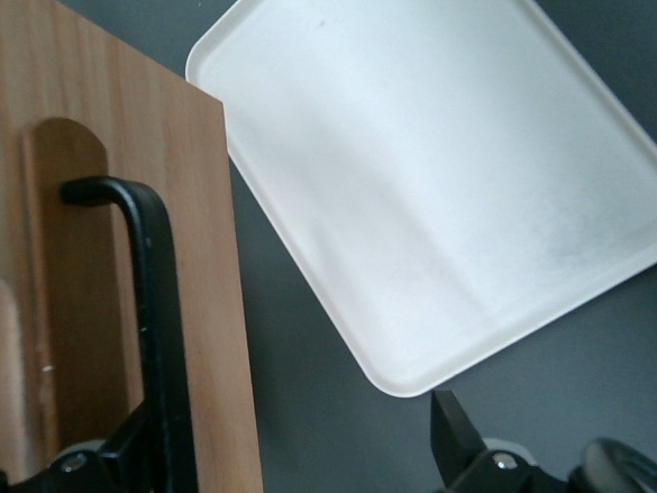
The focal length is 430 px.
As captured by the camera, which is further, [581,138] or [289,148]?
[289,148]

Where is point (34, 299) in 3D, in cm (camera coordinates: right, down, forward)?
(-9.0, 1.6, 13.0)

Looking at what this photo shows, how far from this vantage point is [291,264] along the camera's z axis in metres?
0.40

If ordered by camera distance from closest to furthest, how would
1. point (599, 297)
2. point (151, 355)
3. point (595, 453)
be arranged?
point (595, 453) → point (151, 355) → point (599, 297)

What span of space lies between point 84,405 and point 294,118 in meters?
0.31

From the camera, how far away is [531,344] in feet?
1.09

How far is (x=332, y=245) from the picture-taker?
15.03 inches

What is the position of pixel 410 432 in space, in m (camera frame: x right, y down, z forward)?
(0.069, 0.157, 0.361)

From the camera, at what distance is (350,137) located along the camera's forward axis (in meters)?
0.38

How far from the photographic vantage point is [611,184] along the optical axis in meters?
0.31

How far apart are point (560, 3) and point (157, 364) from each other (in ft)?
1.21

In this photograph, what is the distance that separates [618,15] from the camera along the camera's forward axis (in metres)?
0.31

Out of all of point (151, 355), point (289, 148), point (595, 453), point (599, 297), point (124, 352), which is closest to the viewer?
point (595, 453)

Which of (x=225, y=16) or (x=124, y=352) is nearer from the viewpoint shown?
(x=124, y=352)

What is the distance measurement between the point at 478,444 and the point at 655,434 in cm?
29.0

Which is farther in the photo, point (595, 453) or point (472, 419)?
point (472, 419)

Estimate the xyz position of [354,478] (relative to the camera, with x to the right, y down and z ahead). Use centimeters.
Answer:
(2.3, 20.5, 37.8)

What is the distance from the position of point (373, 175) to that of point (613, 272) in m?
0.20

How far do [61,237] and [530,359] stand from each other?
32.2cm

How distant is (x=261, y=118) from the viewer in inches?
15.84

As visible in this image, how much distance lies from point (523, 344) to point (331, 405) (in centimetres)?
17.0

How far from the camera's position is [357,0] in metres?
0.37

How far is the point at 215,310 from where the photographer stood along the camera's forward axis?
0.688ft
